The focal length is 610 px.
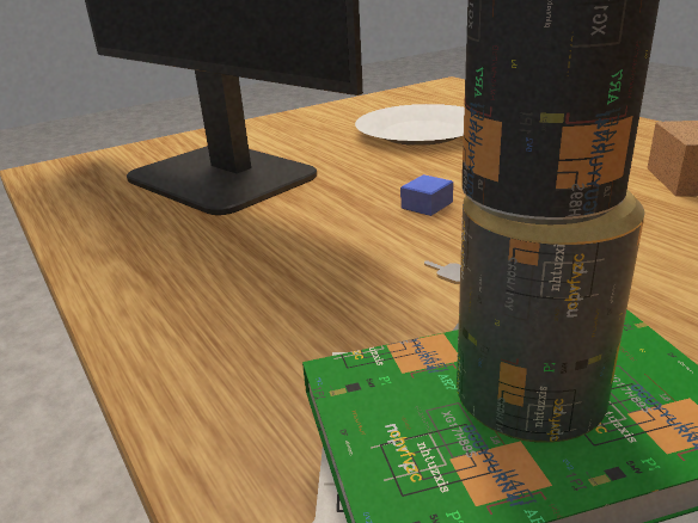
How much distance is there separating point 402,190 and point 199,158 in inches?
13.08

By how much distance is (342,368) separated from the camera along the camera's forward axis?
1.118 ft

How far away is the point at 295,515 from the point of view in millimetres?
331

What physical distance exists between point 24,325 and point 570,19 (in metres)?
2.225

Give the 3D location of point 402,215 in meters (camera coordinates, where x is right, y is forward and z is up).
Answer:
(0.058, 0.674, 0.051)

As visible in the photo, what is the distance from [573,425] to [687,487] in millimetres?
53

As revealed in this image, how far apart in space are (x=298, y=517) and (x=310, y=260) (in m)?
0.297

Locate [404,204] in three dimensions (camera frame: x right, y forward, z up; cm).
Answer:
(6.2, 68.3, 6.3)

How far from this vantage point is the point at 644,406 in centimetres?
30.0

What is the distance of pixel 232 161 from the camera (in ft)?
2.595

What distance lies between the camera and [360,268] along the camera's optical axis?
573 mm

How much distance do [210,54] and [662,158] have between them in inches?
21.17

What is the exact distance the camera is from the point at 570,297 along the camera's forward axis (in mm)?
241

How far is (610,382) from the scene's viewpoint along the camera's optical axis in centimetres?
27.8

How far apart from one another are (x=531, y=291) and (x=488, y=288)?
1.9cm

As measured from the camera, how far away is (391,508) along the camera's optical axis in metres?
0.256

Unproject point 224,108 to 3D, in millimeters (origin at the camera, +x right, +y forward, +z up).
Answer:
(-154, 759, 189)

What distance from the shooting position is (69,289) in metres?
0.569
